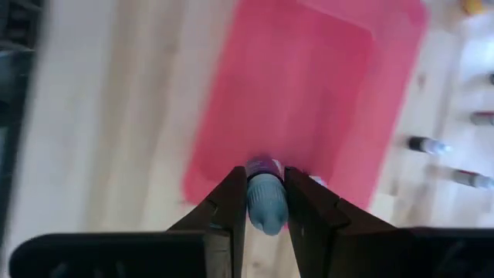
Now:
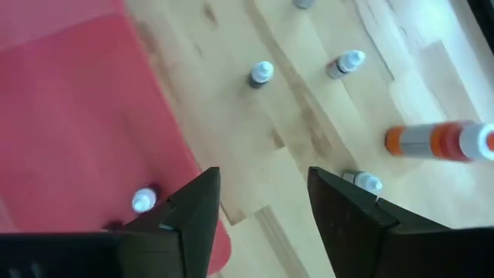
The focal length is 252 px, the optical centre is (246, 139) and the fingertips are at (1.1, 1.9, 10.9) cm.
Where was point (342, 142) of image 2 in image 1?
[429, 220]
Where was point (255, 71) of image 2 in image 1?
[429, 142]
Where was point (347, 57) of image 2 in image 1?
[487, 179]
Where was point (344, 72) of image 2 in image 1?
[473, 185]
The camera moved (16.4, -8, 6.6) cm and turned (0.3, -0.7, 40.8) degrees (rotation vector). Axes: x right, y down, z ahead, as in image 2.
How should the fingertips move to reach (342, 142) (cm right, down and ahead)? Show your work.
Match in image 1: (429, 220)
Lens distortion: small
Corrected for the turn = (429, 220) rotated by (-0.3, 0.7, -40.8) degrees = (443, 80)
Shift in x = 443 − 342 = 101 px
Pixels from centre = 443 − 246 = 197 px
Depth = (focal length × move right − pixels from centre × move ahead) ÷ shift = (252 × 16.4 − 197 × 6.6) ÷ 101 = (4132.8 − 1300.2) ÷ 101 = 2832.6 ÷ 101 = 28.0 cm
Right of the camera = (x − centre x) × depth ÷ focal length = (342 − 246) × 28.0 ÷ 252 = 10.7 cm
Down from the camera = (y − centre y) × depth ÷ focal length = (142 − 139) × 28.0 ÷ 252 = 0.3 cm
From the fingertips = (right, down, depth) − fingertips = (10.7, 0.3, 28.0) − (1.1, 1.9, 10.9) = (9.6, -1.6, 17.1) cm
Between the fingers? no
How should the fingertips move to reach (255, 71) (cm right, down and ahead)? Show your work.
Match in image 1: (429, 142)
Lens distortion: small
Corrected for the turn = (429, 142) rotated by (-0.3, 0.7, -40.8) degrees = (391, 21)
Shift in x = 391 − 255 = 136 px
Pixels from centre = 391 − 246 = 145 px
Depth = (focal length × move right − pixels from centre × move ahead) ÷ shift = (252 × 16.4 − 145 × 6.6) ÷ 136 = (4132.8 − 957) ÷ 136 = 3175.8 ÷ 136 = 23.4 cm
Right of the camera = (x − centre x) × depth ÷ focal length = (255 − 246) × 23.4 ÷ 252 = 0.8 cm
Down from the camera = (y − centre y) × depth ÷ focal length = (71 − 139) × 23.4 ÷ 252 = -6.3 cm
From the fingertips = (right, down, depth) − fingertips = (0.8, -6.3, 23.4) − (1.1, 1.9, 10.9) = (-0.3, -8.2, 12.5) cm
Between the fingers? no
